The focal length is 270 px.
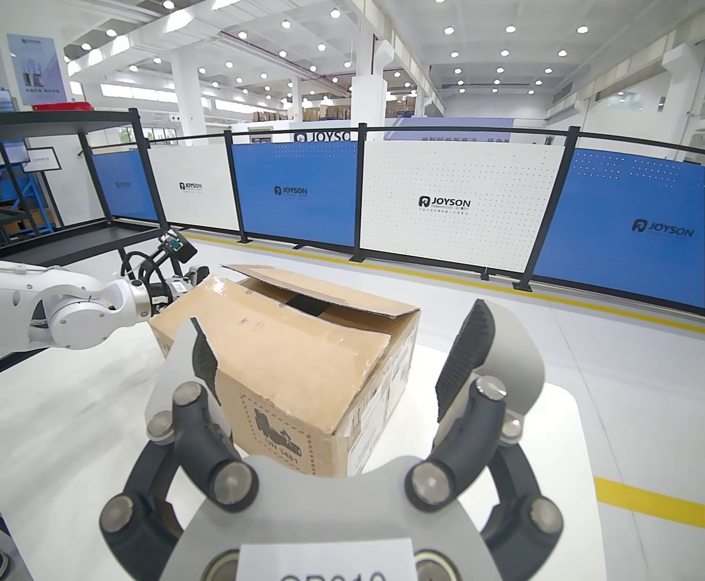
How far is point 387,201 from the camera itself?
7.863 feet

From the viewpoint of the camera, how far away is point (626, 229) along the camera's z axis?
69.65 inches

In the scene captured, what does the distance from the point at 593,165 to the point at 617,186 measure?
0.225 meters

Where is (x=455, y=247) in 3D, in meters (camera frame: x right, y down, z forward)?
(0.998, -0.360, 2.338)

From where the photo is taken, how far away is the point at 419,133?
7.160 feet

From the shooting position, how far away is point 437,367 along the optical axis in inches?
19.84

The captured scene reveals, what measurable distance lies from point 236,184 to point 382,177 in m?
1.627

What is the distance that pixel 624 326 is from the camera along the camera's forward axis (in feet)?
5.709

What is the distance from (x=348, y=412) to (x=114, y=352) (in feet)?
1.881

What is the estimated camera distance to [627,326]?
5.710ft

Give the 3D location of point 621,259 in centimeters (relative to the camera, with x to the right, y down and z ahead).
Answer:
(209.2, -22.5, 185.1)

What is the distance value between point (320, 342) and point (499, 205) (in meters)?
2.303

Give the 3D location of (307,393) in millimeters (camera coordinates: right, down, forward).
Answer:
(-33, 97, 248)

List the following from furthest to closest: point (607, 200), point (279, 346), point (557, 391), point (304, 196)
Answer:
point (304, 196) → point (607, 200) → point (557, 391) → point (279, 346)

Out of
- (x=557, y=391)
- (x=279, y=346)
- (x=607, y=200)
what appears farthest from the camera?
(x=607, y=200)

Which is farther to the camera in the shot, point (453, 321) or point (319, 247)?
point (319, 247)

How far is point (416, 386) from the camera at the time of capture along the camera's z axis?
46.2 centimetres

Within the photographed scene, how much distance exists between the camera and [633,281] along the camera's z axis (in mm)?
1865

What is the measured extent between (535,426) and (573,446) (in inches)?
2.10

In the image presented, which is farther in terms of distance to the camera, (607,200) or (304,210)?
(304,210)

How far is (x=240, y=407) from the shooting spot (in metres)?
0.287

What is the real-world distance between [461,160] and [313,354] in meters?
2.286
